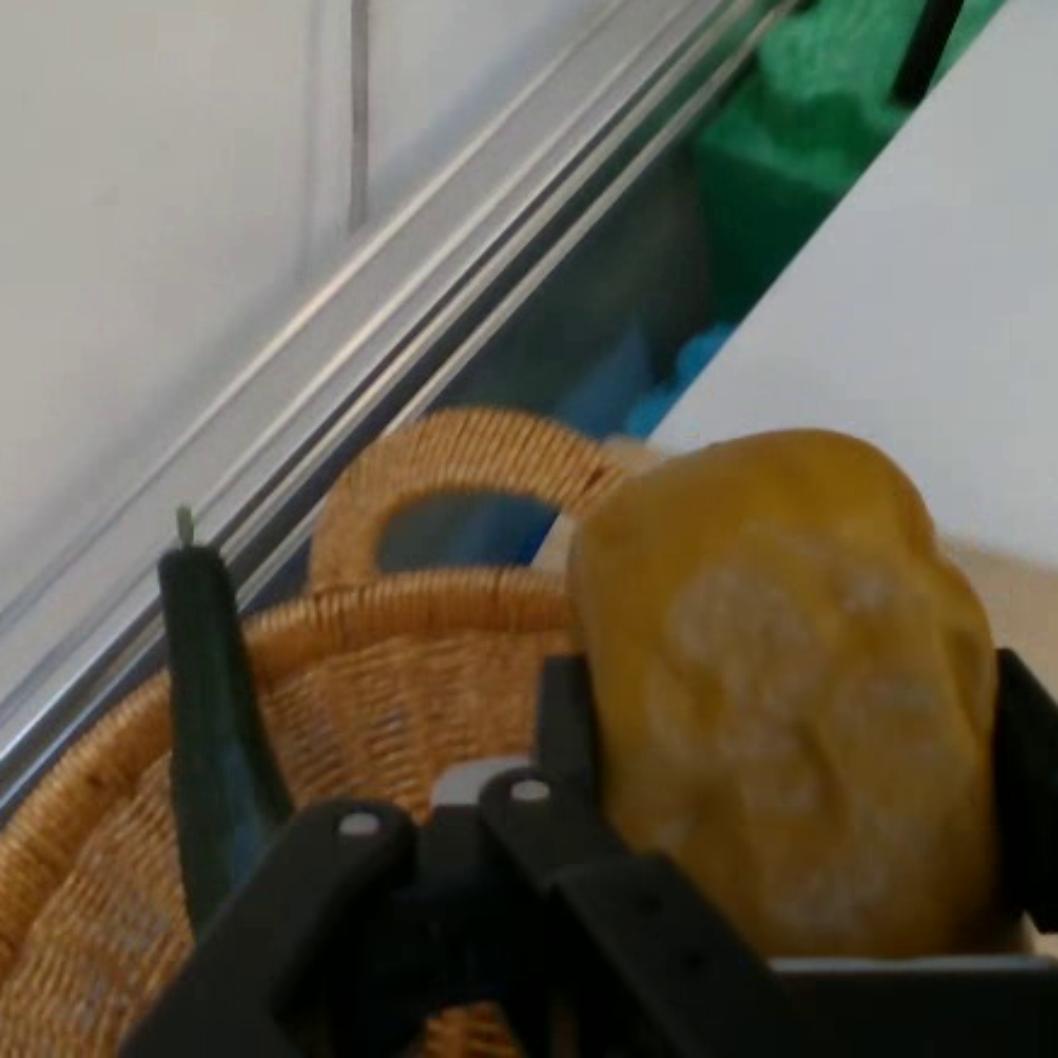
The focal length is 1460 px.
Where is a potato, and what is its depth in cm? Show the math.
Position in the image: (788, 693)
Endpoints: (597, 714), (995, 681)
Apparent size = sqrt((995 - 597)^2 + (714 - 681)^2) = 399 px
Physical size: about 4.4 cm
Depth = focal length * physical size / apparent size = 1460 * 4.4 / 399 = 16.1 cm
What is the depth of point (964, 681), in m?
0.161
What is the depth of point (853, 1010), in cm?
11.0
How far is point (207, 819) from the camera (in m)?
0.366
